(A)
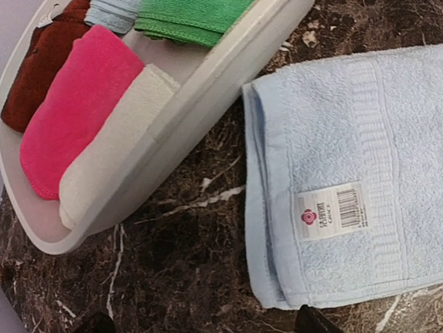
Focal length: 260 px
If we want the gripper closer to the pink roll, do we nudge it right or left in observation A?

Left

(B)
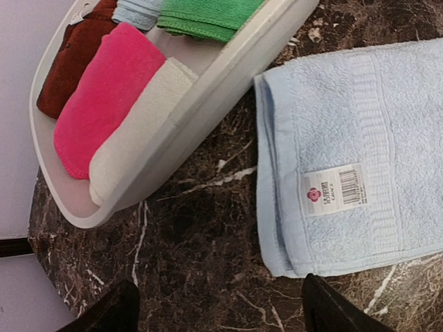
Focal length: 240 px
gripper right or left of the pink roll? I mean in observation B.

Right

